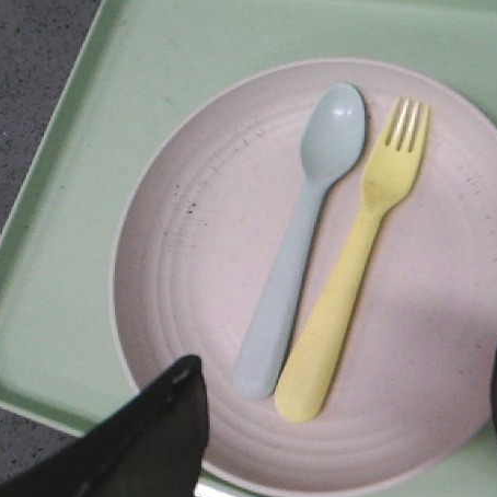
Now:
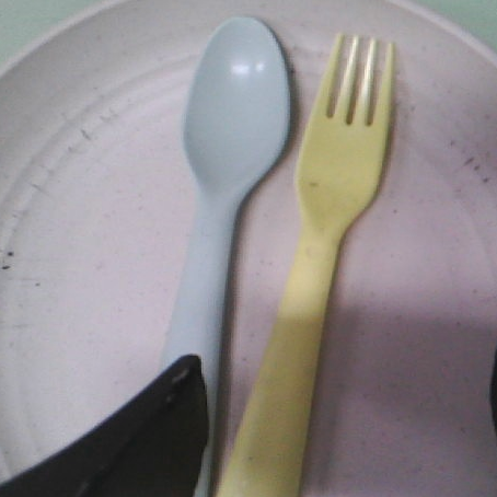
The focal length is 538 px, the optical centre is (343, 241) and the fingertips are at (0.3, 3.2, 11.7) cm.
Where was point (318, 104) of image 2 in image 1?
[381, 136]
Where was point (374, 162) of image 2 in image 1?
[410, 174]
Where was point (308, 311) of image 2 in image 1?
[357, 256]
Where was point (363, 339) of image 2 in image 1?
[389, 278]
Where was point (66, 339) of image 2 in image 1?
[216, 257]
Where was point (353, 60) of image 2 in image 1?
[404, 113]
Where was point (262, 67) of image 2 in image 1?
[350, 112]
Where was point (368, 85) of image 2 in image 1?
[412, 128]
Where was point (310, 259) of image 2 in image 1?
[362, 225]
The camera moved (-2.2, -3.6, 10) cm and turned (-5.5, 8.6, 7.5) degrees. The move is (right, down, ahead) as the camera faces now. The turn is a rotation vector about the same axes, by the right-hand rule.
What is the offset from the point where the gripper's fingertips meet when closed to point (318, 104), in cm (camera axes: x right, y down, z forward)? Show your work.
Same point in image 1: (381, 136)
Lens distortion: small
Without the rotation = (381, 136) rotated by (5.5, -8.6, -7.5) degrees = (282, 82)
Disparity in x = 282 - 318 = -36 px
Pixels from centre = 282 - 343 = -61 px
Depth = (focal length * move right - pixels from centre * move ahead) / disparity = (538 * (-2.2) - (-61) * 10) / (-36) = (-1183.6 - (-610)) / (-36) = -573.6 / (-36) = 15.9 cm
Right of the camera = (x - centre x) * depth / focal length = (318 - 343) * 15.9 / 538 = -0.7 cm
Down from the camera = (y - centre y) * depth / focal length = (104 - 241) * 15.9 / 538 = -4.0 cm
Offset = (right, down, depth) - fingertips = (-0.7, -4.0, 15.9) - (0.3, 3.2, 11.7) = (-1.0, -7.2, 4.2) cm
Would the fingertips close on that exact spot? no
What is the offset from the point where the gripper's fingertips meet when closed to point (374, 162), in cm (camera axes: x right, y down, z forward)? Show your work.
Same point in image 1: (410, 174)
Lens distortion: small
Without the rotation = (410, 174) rotated by (5.5, -8.6, -7.5) degrees = (317, 118)
Disparity in x = 317 - 374 = -57 px
Pixels from centre = 317 - 343 = -26 px
Depth = (focal length * move right - pixels from centre * move ahead) / disparity = (538 * (-2.2) - (-26) * 10) / (-57) = (-1183.6 - (-260)) / (-57) = -923.6 / (-57) = 16.2 cm
Right of the camera = (x - centre x) * depth / focal length = (374 - 343) * 16.2 / 538 = 0.9 cm
Down from the camera = (y - centre y) * depth / focal length = (162 - 241) * 16.2 / 538 = -2.4 cm
Offset = (right, down, depth) - fingertips = (0.9, -2.4, 16.2) - (0.3, 3.2, 11.7) = (0.6, -5.6, 4.5) cm
Would the fingertips close on that exact spot? no
